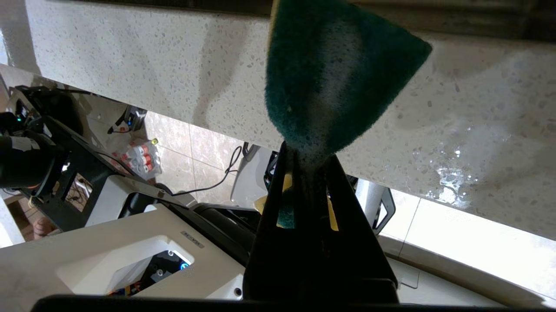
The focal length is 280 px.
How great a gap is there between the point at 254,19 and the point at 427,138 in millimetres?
141

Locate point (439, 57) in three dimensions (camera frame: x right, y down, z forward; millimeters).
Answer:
(91, -54, 156)

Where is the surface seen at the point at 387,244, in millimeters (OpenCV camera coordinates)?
(459, 377, 1167)

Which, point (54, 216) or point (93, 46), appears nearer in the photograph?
point (93, 46)

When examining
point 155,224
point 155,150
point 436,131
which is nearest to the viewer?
point 436,131

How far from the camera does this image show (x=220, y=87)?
237 millimetres

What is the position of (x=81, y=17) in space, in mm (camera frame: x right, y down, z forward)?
(-204, -143, 293)

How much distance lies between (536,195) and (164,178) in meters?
1.722

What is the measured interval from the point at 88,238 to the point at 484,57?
36.7 centimetres

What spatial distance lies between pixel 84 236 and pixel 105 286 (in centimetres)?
5.9

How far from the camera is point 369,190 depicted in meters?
0.881

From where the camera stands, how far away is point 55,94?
1872 millimetres

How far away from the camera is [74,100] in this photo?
74.99 inches

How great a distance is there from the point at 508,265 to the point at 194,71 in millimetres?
1242

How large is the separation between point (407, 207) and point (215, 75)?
3.533 feet

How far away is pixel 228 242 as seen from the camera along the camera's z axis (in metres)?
0.428

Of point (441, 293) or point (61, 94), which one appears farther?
point (61, 94)

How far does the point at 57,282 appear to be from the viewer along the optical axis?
23.3 centimetres

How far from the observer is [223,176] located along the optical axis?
4.677ft

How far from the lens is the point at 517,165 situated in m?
0.156

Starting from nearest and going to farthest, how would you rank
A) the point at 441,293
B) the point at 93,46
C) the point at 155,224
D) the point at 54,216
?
1. the point at 93,46
2. the point at 155,224
3. the point at 54,216
4. the point at 441,293

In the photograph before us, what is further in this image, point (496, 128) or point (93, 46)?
point (93, 46)

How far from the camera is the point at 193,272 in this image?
332 mm
